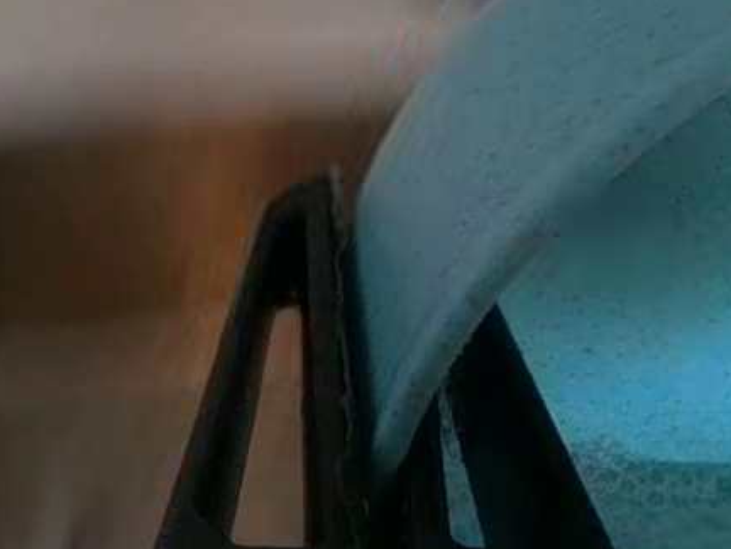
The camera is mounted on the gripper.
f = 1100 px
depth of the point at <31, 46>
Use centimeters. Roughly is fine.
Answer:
44 cm
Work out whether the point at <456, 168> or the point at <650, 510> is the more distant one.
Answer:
the point at <650, 510>
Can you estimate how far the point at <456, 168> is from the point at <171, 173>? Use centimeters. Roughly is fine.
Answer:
37 cm
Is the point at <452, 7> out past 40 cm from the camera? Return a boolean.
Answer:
true
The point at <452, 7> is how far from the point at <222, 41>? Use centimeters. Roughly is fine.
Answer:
11 cm
